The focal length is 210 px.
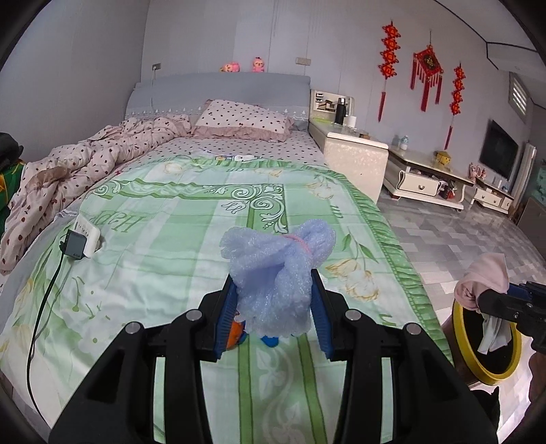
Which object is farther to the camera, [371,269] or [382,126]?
[382,126]

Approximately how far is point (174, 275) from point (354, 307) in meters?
0.327

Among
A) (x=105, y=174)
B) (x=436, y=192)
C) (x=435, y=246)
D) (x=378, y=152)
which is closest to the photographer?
(x=105, y=174)

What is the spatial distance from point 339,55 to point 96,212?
8.176 feet

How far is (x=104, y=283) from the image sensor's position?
29.6cm

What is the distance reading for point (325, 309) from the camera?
83mm

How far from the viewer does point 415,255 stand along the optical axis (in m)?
1.201

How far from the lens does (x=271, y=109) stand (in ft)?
5.685

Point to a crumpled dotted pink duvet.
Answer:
[85, 164]

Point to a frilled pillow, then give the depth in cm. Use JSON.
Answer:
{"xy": [242, 120], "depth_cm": 149.1}

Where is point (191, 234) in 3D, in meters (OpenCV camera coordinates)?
(-0.189, 0.029, 0.459)

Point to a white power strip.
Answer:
[89, 236]

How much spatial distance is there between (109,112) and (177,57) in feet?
3.260

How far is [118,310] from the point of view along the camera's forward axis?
26.4 cm

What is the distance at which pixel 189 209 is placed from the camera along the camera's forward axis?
54.7cm

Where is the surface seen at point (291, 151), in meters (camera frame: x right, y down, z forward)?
(0.107, -0.426, 1.227)

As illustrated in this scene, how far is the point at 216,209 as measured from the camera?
556 mm

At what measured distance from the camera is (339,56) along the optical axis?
167.9 centimetres

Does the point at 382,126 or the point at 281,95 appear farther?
the point at 382,126

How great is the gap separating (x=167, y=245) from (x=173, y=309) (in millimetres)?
167
